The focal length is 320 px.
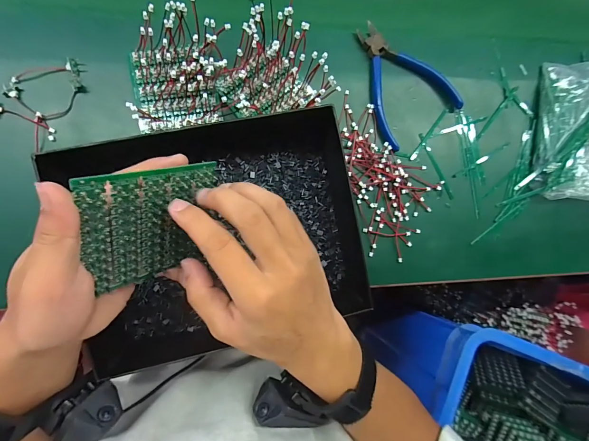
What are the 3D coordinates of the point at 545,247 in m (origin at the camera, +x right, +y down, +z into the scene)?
(0.325, 0.035, 0.410)

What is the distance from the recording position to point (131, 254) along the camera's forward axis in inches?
8.13

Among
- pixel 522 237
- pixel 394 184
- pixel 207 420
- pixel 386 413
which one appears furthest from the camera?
pixel 522 237

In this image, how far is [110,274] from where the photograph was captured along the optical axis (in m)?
0.201

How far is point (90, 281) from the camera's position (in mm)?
185

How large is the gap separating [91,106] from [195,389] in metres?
0.305

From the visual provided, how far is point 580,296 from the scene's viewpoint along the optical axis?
3.300ft

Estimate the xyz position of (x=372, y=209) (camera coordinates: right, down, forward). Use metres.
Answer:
(0.090, -0.012, 0.366)

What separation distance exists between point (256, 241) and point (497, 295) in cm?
63.1

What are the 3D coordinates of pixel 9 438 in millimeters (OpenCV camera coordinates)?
(-192, 147, 214)

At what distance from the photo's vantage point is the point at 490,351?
2.081 feet

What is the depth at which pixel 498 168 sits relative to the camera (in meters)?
0.397

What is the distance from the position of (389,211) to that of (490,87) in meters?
0.209

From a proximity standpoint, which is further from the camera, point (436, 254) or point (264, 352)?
point (436, 254)

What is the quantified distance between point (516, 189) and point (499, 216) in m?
0.042

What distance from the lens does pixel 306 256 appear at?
20.7 cm

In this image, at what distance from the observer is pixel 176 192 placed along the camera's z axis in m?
0.210

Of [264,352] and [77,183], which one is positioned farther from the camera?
[264,352]

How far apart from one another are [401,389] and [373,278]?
0.371 ft

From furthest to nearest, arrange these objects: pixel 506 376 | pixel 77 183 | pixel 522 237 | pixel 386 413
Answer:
pixel 506 376, pixel 522 237, pixel 386 413, pixel 77 183

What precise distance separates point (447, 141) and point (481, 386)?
53.1 cm

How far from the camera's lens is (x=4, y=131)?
1.019 ft

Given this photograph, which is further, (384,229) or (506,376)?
(506,376)
